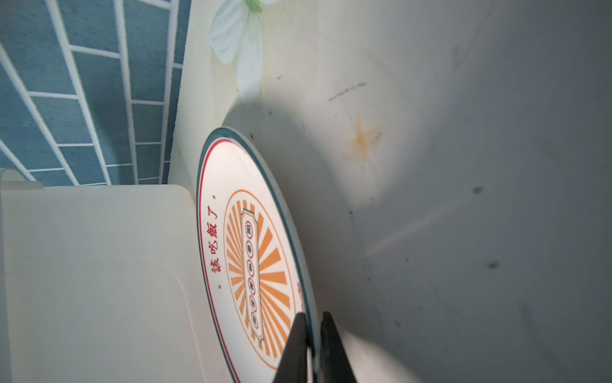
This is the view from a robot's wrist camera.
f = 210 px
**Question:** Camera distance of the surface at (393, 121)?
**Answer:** 7cm

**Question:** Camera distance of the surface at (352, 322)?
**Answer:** 9cm

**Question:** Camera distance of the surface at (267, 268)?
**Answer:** 13cm

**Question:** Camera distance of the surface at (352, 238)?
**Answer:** 9cm

